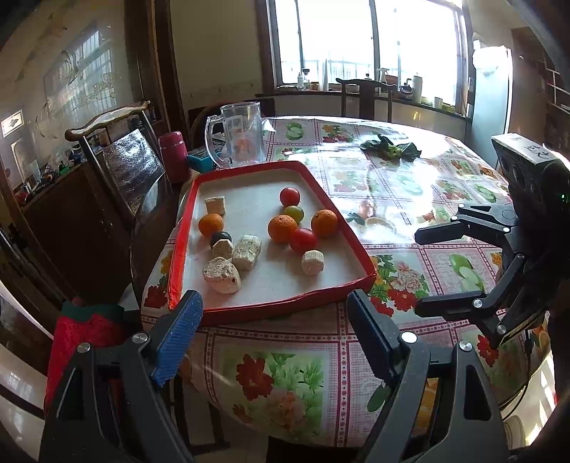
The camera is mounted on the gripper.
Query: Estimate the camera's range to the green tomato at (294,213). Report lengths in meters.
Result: Approx. 0.294 m.
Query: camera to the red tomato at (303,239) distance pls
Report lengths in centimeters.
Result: Approx. 24.4 cm.
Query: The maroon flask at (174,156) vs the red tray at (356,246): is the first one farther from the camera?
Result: Yep.
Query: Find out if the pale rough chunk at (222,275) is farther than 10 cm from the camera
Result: Yep.
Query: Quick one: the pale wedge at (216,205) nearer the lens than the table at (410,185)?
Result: Yep.
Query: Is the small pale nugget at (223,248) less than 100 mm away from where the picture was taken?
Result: Nope.
